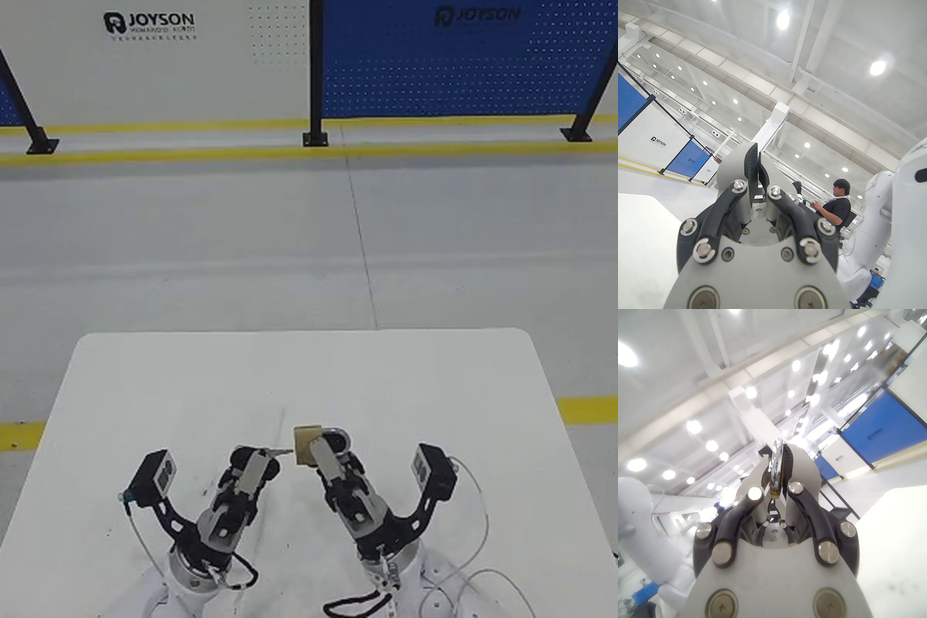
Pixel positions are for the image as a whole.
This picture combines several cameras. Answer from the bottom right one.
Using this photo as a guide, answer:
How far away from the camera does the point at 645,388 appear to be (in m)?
2.059

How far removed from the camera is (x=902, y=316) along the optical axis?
2864mm

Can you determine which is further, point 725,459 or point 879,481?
point 725,459

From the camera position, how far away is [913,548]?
0.285m

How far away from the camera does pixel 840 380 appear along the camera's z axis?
4310 mm

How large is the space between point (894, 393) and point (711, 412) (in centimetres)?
320.2

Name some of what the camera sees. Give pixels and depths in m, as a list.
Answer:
- padlock (775, 475): 0.110 m

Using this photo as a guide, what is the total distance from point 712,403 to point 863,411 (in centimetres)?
261.6

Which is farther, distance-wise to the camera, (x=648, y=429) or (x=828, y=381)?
(x=828, y=381)

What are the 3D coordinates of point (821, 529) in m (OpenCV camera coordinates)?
(0.024, 0.033, 0.070)

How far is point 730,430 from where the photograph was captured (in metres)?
3.838

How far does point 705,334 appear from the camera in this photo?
6.433ft

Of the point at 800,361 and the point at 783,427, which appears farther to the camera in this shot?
the point at 783,427

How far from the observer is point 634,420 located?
2325 millimetres

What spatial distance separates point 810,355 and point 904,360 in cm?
224.6

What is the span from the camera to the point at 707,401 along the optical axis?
7.768ft

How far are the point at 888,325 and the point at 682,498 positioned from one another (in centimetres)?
808.0

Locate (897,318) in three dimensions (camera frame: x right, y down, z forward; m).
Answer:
(3.275, -3.806, 2.930)
